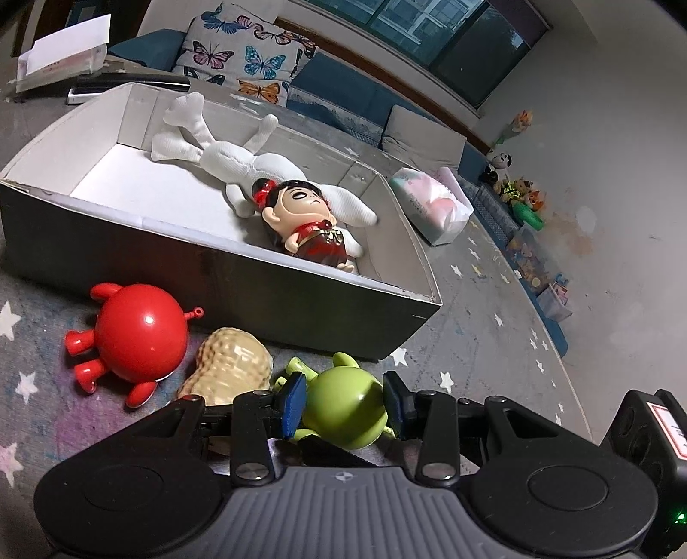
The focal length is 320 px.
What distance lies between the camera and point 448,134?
5.992ft

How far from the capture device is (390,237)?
0.277 metres

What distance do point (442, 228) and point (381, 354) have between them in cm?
26.0

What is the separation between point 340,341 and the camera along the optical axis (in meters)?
0.214

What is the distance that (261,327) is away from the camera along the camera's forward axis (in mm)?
188

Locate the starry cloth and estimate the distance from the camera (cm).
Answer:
(472, 326), 37.9 cm

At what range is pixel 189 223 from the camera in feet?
0.738

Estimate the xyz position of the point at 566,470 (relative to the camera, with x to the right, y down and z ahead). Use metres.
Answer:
(0.050, 0.038, 0.052)

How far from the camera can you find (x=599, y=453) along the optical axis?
53 mm

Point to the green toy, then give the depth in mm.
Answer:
[345, 408], 147 mm

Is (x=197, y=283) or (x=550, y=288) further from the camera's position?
(x=550, y=288)

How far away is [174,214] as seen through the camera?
22.2 cm

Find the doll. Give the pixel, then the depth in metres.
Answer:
(309, 227), 0.228 metres

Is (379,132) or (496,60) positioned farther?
(496,60)

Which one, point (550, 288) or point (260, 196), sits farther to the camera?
point (550, 288)

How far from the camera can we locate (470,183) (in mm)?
2233

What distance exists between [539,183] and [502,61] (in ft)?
4.642

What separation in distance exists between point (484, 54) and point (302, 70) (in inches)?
76.36

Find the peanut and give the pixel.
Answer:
(232, 366)

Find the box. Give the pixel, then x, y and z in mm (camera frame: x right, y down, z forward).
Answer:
[214, 275], at (-65, -14, 148)

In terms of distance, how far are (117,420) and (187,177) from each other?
0.222 m

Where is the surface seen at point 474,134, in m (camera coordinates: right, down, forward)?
(1.172, -1.528, 2.448)
